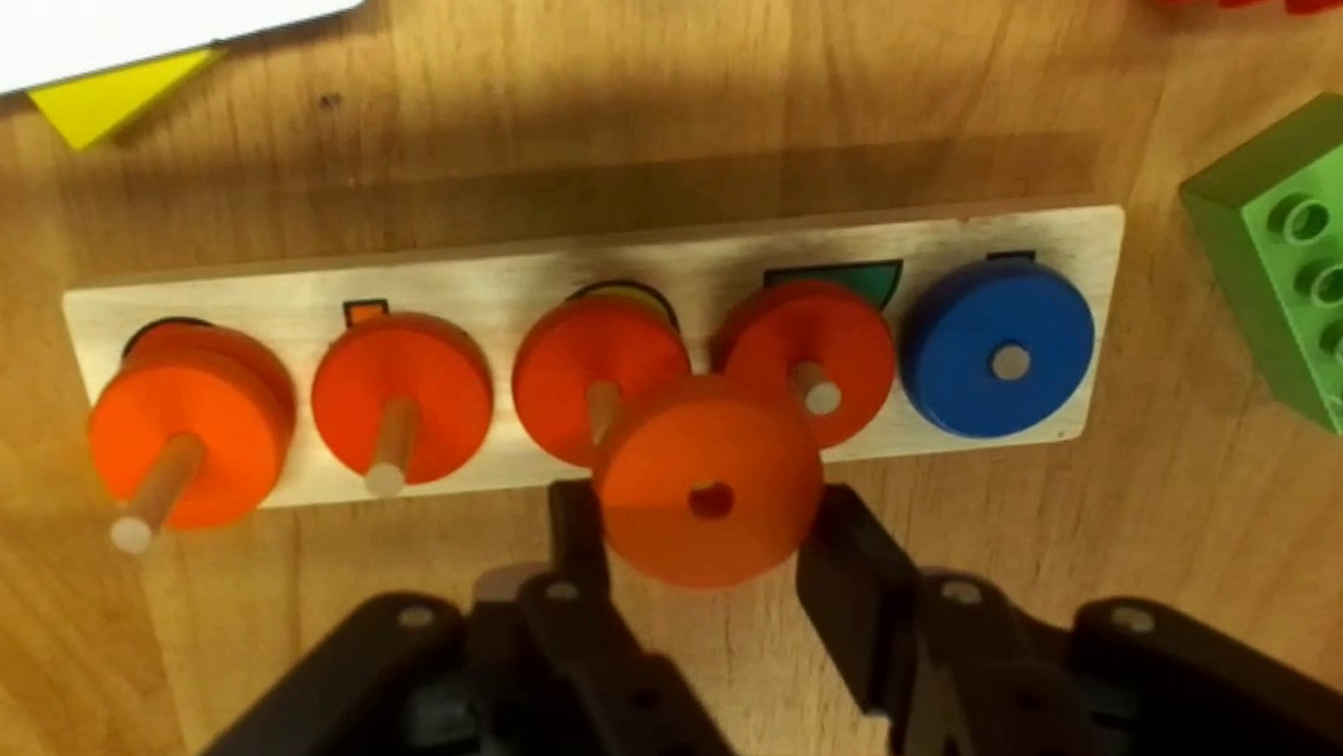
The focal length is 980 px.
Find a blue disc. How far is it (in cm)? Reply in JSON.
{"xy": [971, 334], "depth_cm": 19.0}
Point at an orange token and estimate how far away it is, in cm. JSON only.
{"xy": [664, 508], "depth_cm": 16.1}
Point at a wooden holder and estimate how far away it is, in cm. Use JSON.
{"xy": [470, 282], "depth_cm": 19.4}
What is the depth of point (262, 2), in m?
0.160
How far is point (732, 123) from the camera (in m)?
0.194
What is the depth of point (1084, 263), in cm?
19.6
